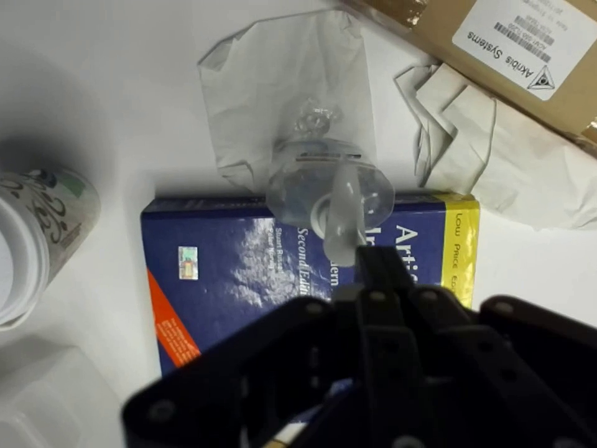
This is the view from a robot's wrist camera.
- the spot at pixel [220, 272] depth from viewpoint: 32.5 centimetres
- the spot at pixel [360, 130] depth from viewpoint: 34.0 centimetres
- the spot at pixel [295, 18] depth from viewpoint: 31.6 centimetres
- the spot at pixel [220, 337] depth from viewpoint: 34.0 centimetres
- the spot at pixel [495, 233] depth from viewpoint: 36.4 centimetres
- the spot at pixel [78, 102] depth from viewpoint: 33.0 centimetres
